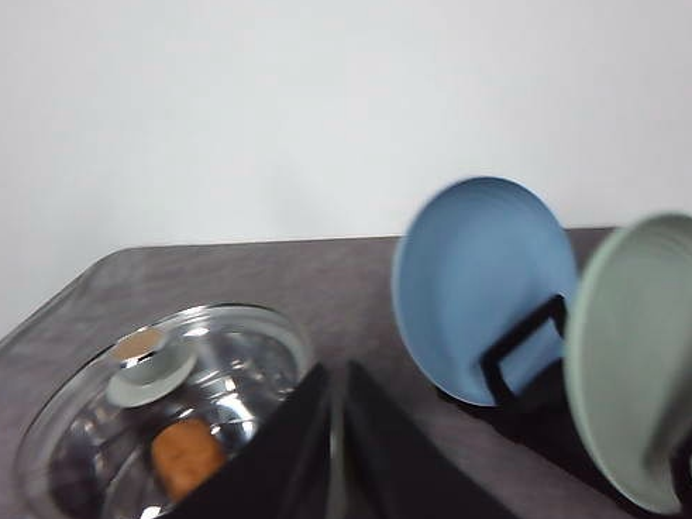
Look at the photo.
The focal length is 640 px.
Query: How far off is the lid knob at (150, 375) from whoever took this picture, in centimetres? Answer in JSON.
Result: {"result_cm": 46.8}
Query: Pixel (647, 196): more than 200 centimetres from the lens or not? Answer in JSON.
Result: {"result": false}
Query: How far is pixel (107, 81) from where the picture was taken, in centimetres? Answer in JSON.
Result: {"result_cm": 94.8}
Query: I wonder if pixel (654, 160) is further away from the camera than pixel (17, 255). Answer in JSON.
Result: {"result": false}
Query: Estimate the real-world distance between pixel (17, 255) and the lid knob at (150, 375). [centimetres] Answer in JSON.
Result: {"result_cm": 97.6}
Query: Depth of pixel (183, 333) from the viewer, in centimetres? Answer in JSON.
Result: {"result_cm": 57.5}
